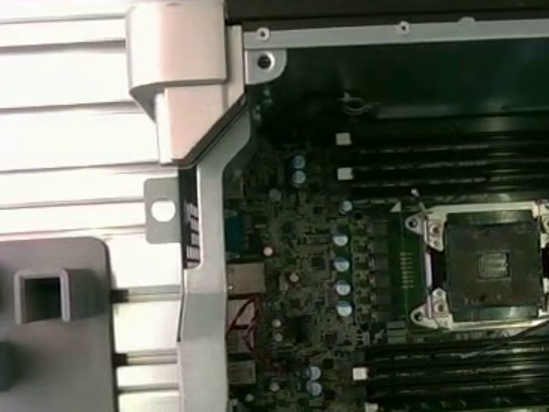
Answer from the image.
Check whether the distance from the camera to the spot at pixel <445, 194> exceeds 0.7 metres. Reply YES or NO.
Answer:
NO
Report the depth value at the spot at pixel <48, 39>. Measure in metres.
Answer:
Close to 0.390 metres.
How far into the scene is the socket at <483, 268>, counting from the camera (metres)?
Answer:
0.351 metres or so.
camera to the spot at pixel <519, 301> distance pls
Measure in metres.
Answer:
Around 0.348 metres.
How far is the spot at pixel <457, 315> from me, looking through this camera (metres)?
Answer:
Depth: 0.348 metres.
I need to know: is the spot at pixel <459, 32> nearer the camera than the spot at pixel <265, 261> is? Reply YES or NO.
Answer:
YES
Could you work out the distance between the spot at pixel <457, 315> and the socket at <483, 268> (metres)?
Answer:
Somewhere around 0.032 metres.
